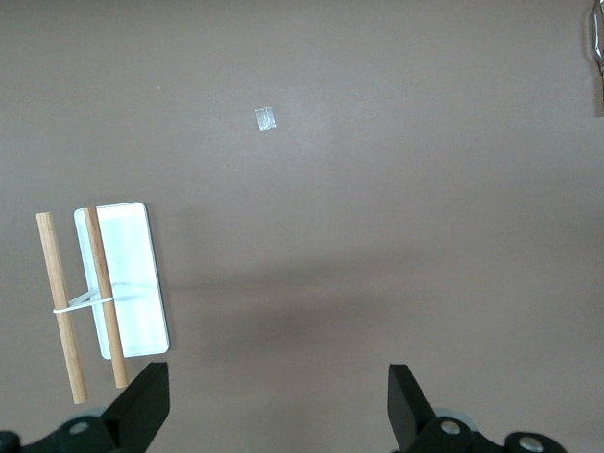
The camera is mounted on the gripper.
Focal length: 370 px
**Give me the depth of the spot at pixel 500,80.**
It's roughly 552 millimetres from the lens.

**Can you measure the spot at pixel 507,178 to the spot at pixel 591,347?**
The distance is about 316 millimetres.

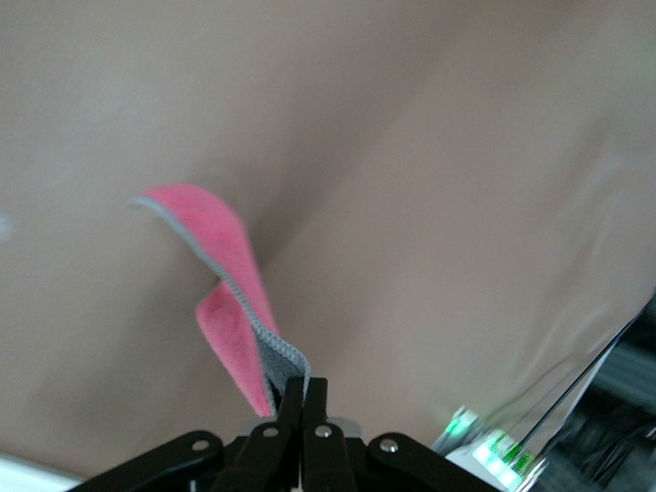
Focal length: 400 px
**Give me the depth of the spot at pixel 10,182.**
It's roughly 363 millimetres from the lens.

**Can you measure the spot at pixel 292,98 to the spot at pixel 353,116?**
The distance is about 77 millimetres.

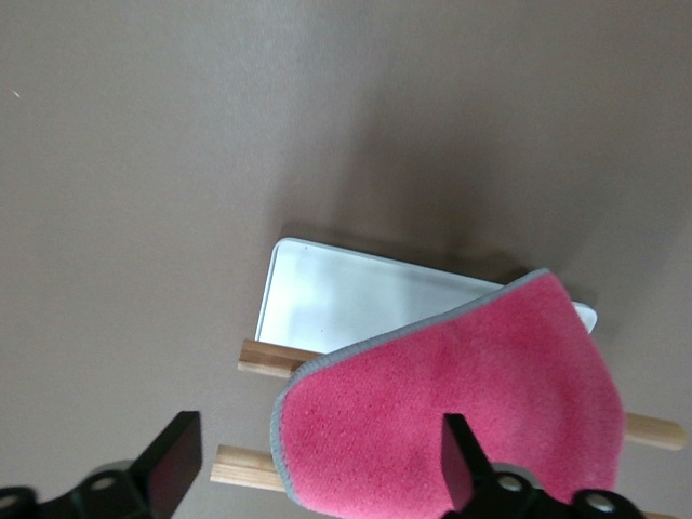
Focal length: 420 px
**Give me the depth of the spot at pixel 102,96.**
It's roughly 245 millimetres from the lens.

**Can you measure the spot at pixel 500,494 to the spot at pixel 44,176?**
The distance is about 299 millimetres.

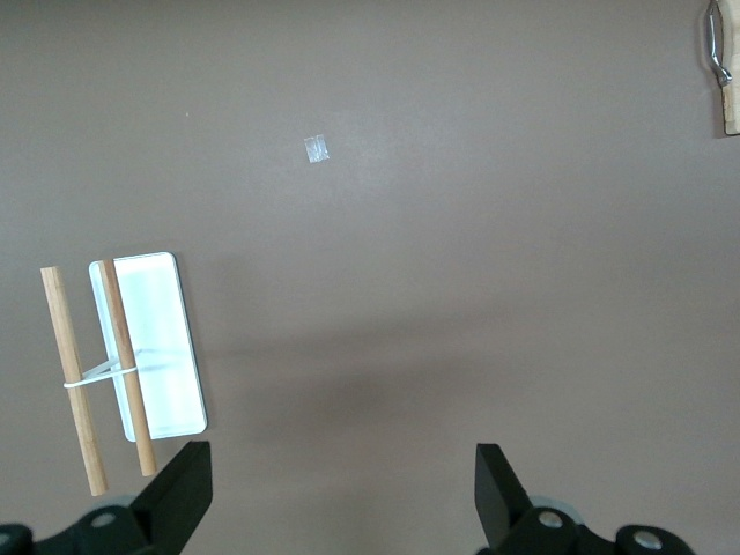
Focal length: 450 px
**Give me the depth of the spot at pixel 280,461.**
It's roughly 599 millimetres from the lens.

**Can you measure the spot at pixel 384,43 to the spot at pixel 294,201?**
The distance is about 220 millimetres.

